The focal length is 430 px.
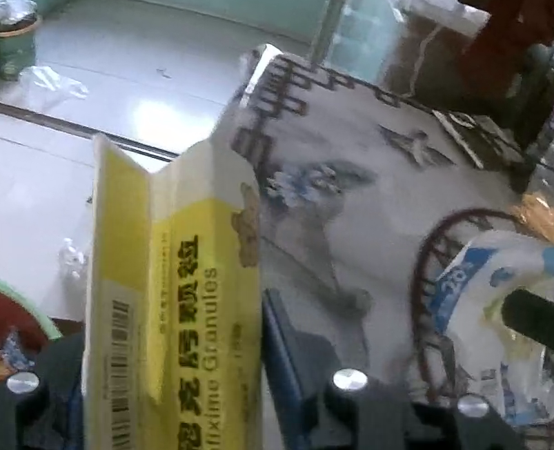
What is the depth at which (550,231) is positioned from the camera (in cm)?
54.7

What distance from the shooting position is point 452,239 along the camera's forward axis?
49.2 centimetres

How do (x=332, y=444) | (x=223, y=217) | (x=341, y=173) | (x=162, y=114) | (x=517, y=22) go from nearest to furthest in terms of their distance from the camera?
(x=332, y=444)
(x=223, y=217)
(x=341, y=173)
(x=517, y=22)
(x=162, y=114)

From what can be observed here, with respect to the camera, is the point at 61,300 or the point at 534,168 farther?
the point at 61,300

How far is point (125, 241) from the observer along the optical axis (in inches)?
3.77

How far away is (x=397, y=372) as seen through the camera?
1.153ft

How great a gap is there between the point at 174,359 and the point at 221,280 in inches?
0.84

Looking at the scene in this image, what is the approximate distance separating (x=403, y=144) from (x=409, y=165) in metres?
0.04

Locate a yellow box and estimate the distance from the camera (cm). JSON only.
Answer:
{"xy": [171, 353], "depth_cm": 9.3}

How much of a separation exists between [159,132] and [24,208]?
2.024 ft

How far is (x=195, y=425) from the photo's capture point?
0.09 m

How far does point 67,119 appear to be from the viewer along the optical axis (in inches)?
58.48

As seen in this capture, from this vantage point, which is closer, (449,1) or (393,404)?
(393,404)

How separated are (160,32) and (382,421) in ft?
8.05

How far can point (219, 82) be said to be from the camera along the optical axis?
6.362ft

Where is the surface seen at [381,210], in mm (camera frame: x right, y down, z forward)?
(122, -16, 484)

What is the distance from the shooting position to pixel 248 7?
2.39 m

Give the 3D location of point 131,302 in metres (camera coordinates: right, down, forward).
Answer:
(-0.033, 0.018, 0.093)
